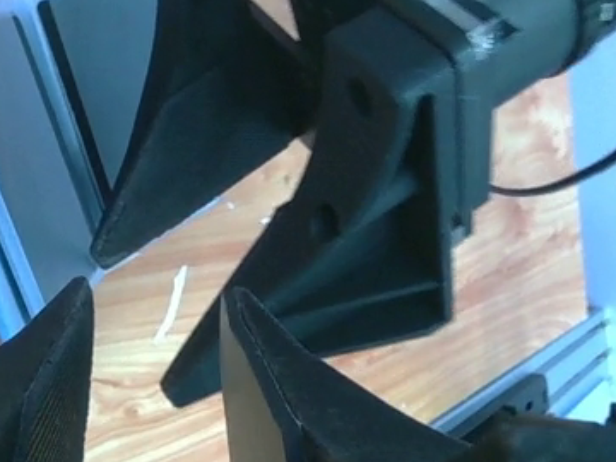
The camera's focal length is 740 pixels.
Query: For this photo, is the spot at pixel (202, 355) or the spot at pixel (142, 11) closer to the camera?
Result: the spot at pixel (202, 355)
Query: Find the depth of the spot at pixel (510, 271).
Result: 59.7 cm
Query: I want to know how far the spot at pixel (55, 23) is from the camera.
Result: 22.8 cm
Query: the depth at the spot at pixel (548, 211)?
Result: 67.3 cm
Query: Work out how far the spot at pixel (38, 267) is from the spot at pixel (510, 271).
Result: 45.1 cm
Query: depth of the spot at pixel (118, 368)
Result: 26.6 cm
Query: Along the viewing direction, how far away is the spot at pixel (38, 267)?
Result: 20.7 cm
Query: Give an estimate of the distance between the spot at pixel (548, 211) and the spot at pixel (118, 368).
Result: 49.1 cm
